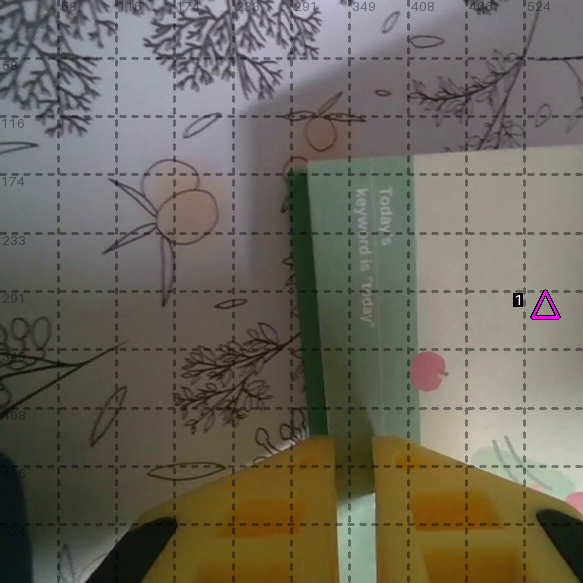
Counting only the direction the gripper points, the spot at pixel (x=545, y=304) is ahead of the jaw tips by 35 millimeters.
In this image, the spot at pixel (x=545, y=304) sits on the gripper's right.
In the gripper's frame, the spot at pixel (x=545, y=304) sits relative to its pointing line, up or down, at 15 millimeters up.
